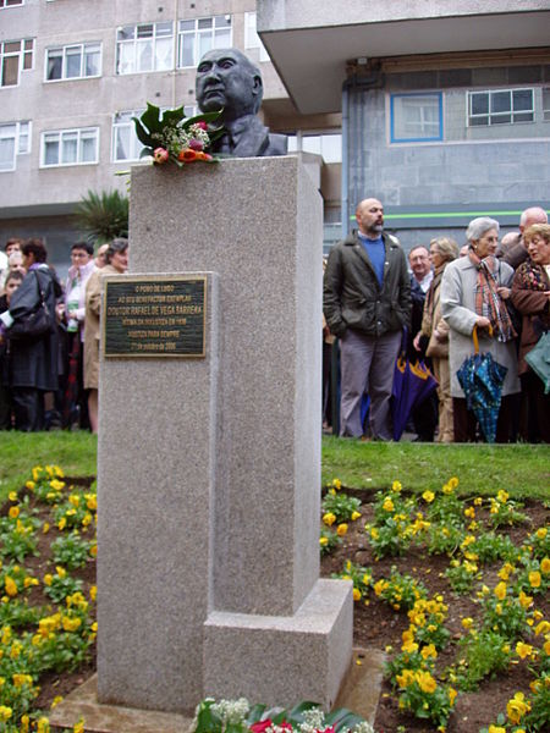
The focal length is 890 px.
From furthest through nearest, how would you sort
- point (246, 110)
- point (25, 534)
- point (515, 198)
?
point (515, 198) → point (25, 534) → point (246, 110)

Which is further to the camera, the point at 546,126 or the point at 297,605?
the point at 546,126

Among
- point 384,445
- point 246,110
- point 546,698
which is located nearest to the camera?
point 546,698

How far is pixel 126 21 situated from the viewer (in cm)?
3198

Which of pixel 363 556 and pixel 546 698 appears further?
pixel 363 556

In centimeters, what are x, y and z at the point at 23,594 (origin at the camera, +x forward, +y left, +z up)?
(513, 145, -132)

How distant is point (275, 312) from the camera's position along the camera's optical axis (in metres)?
3.88

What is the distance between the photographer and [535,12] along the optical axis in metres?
16.0

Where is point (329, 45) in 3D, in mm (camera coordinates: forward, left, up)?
(17375, -1063, 6271)

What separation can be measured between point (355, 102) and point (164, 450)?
15.6 meters

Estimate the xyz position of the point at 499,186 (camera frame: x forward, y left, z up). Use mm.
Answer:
(17750, -4478, 3600)

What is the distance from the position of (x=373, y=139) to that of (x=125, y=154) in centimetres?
1506

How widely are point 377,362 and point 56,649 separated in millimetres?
4530

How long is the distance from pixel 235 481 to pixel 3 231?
104 ft

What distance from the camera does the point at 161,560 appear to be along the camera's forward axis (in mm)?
3951

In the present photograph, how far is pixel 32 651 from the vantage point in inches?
168

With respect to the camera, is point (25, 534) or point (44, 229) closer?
point (25, 534)

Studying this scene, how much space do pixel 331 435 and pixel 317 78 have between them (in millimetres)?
12842

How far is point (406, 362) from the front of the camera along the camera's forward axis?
8.73 m

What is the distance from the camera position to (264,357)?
12.8ft

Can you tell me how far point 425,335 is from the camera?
8641mm

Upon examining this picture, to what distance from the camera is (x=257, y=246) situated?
12.8 ft

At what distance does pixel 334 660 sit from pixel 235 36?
29670 mm
